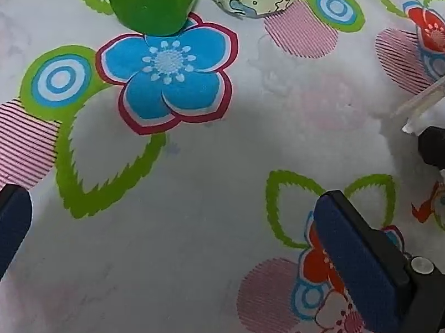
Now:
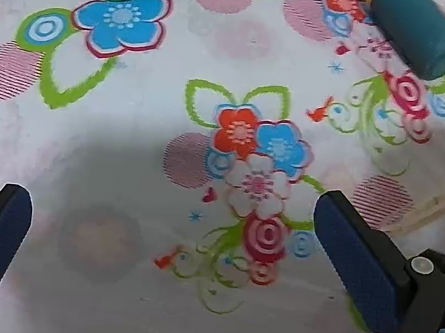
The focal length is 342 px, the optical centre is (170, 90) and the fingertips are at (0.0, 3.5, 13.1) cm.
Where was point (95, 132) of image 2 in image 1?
[138, 260]
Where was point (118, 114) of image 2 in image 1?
[170, 231]
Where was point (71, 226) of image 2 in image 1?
out of view
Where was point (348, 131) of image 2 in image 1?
out of view
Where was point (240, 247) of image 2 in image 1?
out of view
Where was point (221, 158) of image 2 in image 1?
[312, 292]
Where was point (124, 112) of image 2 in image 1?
[179, 228]
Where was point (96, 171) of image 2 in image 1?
[143, 318]
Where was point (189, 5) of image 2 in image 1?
[260, 44]
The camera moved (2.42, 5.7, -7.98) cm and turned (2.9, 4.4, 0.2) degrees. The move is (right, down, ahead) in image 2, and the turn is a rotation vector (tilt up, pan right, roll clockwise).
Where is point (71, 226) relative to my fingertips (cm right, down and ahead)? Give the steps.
Match in image 1: out of view, so can't triangulate
Depth by eye ≈ 17.6 cm
Right of the camera ≈ -5.6 cm
Down from the camera ≈ 7.7 cm
Offset = (right, down, depth) - fingertips = (-5.6, 7.7, 17.6) - (0.0, 3.5, 13.1) = (-5.6, 4.2, 4.5) cm
Would closing now pinch that exact spot? no
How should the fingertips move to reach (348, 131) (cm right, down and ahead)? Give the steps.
Match in image 1: out of view, so can't triangulate
Depth by eye ≈ 22.0 cm
Right of the camera ≈ 12.7 cm
Down from the camera ≈ 2.9 cm
Offset = (right, down, depth) - fingertips = (12.7, 2.9, 22.0) - (0.0, 3.5, 13.1) = (12.7, -0.6, 8.9) cm
Would closing now pinch that exact spot? no
